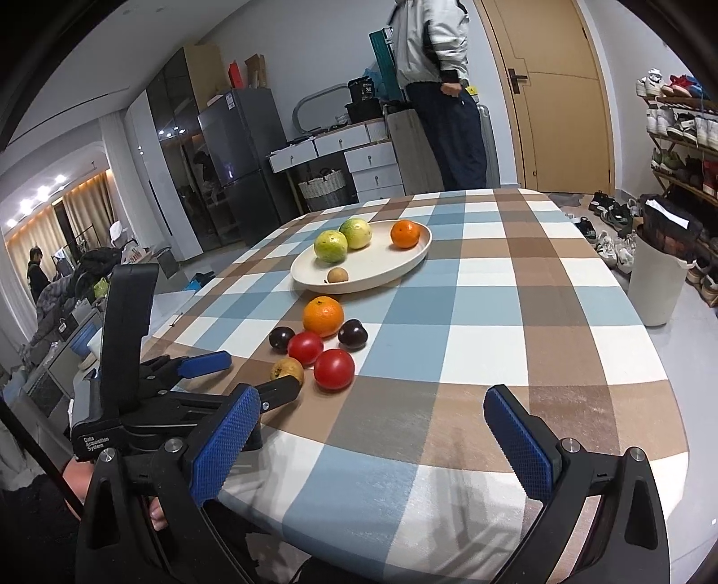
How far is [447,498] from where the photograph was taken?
12.2 cm

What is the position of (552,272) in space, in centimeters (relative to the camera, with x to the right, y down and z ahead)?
(20.3, -4.3, 25.9)

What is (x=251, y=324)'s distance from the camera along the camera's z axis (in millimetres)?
329

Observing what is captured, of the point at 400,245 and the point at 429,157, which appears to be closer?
the point at 400,245

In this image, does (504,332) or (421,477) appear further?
(504,332)

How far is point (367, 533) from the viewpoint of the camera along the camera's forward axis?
114 mm

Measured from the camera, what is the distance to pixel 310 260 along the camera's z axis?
1.347ft

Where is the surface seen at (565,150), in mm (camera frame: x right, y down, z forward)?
(1544, -1283, 1502)

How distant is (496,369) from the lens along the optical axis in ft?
0.606

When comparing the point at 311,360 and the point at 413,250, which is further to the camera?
the point at 413,250

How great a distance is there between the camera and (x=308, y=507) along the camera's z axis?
5.24 inches

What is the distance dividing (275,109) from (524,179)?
2257mm

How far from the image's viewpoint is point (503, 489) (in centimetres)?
11.5

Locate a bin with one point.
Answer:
[660, 288]

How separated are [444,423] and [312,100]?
256.9 centimetres

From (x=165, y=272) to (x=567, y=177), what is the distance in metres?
3.168

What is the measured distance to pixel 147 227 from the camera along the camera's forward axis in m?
2.552

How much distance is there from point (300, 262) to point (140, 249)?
1528 millimetres
